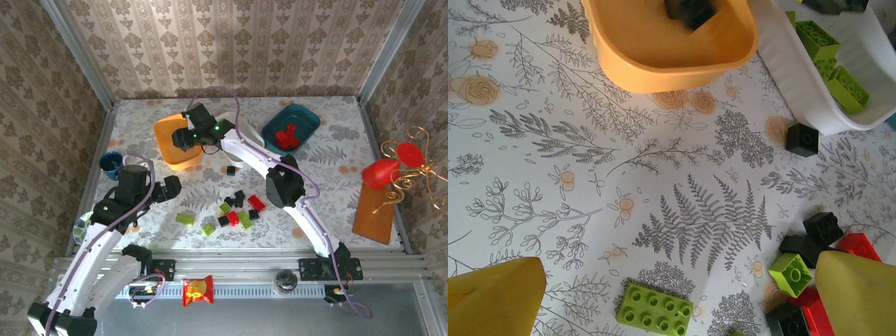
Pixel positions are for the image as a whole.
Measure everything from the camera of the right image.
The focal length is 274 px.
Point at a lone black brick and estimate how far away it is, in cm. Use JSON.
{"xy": [803, 138], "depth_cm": 32.4}
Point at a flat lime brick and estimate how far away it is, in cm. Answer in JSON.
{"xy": [654, 308], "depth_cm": 23.8}
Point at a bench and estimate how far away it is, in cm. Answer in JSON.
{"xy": [554, 175], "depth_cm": 23.8}
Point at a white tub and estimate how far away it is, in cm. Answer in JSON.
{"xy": [798, 84], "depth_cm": 31.9}
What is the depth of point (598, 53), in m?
0.253
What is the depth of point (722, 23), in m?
0.308
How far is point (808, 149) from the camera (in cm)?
32.3
